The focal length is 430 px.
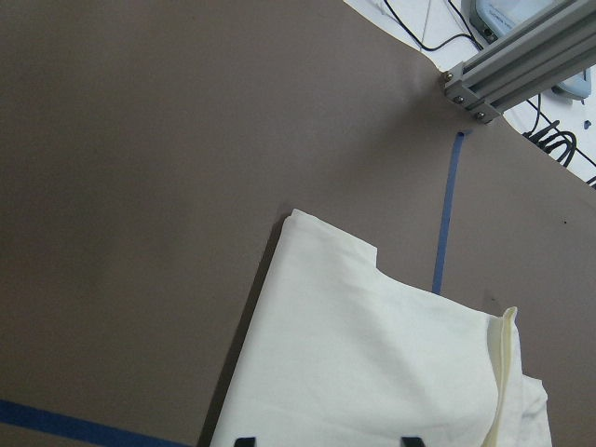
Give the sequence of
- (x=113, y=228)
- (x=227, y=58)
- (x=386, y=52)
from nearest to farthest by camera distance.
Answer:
(x=113, y=228) → (x=227, y=58) → (x=386, y=52)

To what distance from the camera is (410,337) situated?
356 mm

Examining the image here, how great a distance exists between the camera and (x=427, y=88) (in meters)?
0.446

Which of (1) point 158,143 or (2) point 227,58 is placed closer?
(1) point 158,143

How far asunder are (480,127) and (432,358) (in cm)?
26.0

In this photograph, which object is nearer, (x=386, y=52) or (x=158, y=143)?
(x=158, y=143)

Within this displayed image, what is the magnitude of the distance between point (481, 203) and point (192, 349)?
324mm

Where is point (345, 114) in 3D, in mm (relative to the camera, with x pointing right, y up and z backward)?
(42, 99, -382)

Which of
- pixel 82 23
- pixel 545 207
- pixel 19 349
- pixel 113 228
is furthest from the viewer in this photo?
pixel 545 207

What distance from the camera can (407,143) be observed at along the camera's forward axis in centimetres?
41.1

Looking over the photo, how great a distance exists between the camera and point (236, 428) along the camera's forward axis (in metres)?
0.267

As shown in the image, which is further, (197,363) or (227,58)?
(227,58)

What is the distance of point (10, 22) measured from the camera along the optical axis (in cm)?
26.4

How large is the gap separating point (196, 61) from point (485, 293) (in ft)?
1.082

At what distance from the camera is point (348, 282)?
0.340 m

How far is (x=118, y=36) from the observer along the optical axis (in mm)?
297

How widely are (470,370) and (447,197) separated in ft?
0.523

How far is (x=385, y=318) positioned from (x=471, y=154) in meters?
0.216

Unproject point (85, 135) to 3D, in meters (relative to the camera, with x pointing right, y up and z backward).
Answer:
(-0.133, 0.057, -0.270)

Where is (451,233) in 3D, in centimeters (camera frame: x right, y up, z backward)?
(14.5, -0.7, -41.1)

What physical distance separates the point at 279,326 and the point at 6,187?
18.6cm

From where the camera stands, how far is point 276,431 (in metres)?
0.280

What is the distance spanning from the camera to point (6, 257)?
0.234m
